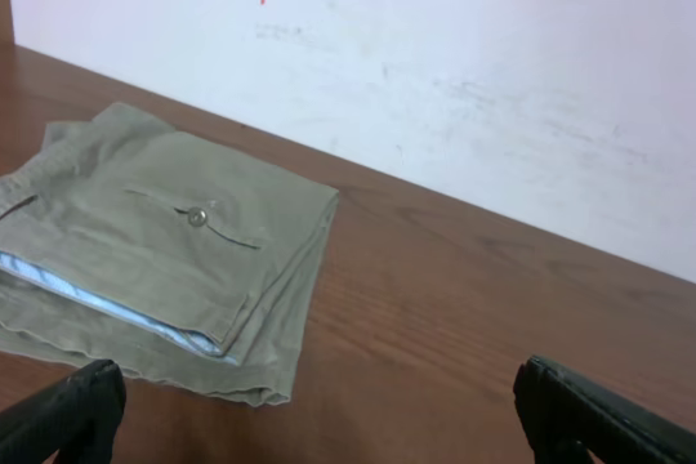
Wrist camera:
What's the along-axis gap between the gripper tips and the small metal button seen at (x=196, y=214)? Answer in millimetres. 249 mm
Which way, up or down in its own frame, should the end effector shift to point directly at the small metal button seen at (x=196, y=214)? down
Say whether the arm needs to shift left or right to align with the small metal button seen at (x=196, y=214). left
